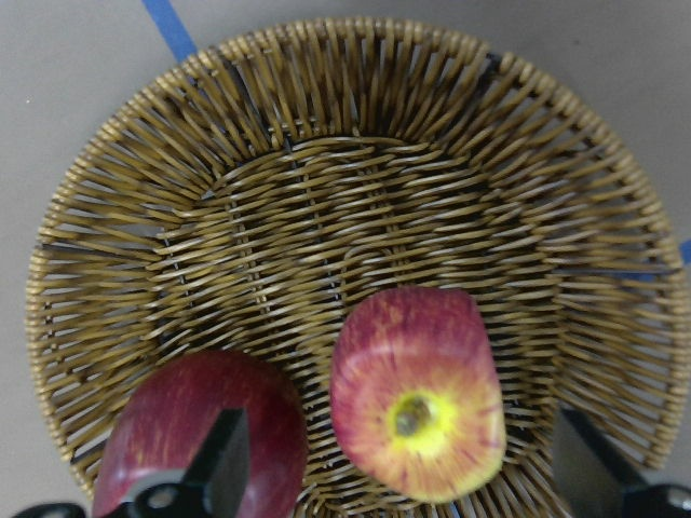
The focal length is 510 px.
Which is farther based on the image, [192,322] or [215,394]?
[192,322]

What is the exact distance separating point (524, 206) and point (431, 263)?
0.05 m

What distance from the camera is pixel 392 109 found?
0.655 feet

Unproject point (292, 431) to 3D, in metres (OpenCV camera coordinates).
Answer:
(-0.026, 0.071, 0.208)

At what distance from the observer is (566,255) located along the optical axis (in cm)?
21.8

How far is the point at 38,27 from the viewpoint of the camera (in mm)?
213

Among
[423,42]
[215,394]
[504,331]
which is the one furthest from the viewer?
[504,331]

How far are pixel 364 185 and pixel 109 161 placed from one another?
10.4 centimetres

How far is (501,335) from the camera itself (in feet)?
0.78

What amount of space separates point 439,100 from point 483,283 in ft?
0.27

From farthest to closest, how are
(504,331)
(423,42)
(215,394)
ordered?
(504,331), (215,394), (423,42)

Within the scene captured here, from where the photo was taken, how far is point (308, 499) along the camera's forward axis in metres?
0.26

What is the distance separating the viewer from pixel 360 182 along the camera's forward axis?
8.55 inches

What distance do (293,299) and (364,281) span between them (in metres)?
0.03

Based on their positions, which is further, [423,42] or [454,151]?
[454,151]

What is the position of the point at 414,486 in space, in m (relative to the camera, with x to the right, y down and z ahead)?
(0.021, 0.081, 0.180)

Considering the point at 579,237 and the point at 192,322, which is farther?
the point at 192,322

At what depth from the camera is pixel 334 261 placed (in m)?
0.23

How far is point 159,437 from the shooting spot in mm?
186

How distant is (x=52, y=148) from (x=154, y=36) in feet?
0.23

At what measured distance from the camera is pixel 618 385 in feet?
0.72

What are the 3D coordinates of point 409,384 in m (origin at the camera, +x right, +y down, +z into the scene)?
(0.019, 0.043, 0.174)

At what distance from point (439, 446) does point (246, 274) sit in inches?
4.40
